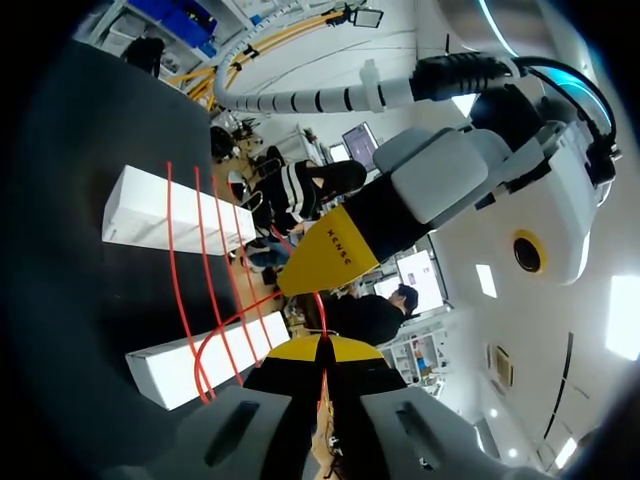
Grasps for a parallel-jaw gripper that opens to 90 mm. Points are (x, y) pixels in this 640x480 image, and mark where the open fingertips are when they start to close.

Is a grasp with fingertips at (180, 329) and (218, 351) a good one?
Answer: Yes

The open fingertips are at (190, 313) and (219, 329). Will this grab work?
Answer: No

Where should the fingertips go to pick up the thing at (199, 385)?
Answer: [[184, 341], [205, 354]]

